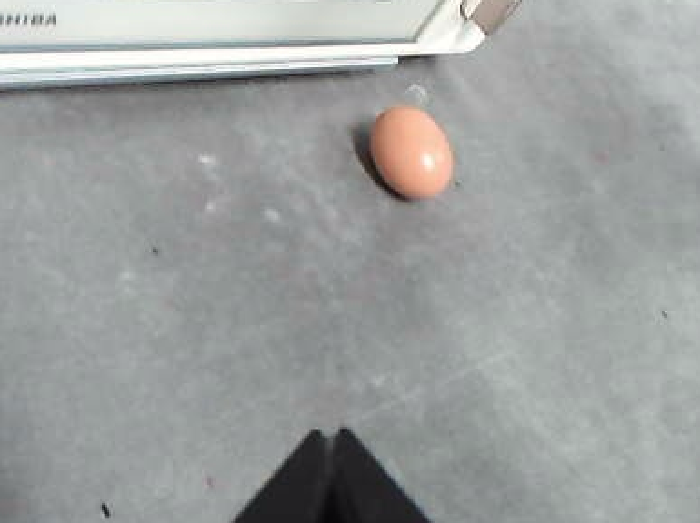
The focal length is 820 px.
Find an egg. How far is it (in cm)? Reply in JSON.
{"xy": [413, 160], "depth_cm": 47.7}
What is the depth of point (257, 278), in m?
0.412
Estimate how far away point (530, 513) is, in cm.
41.1
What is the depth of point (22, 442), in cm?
31.4
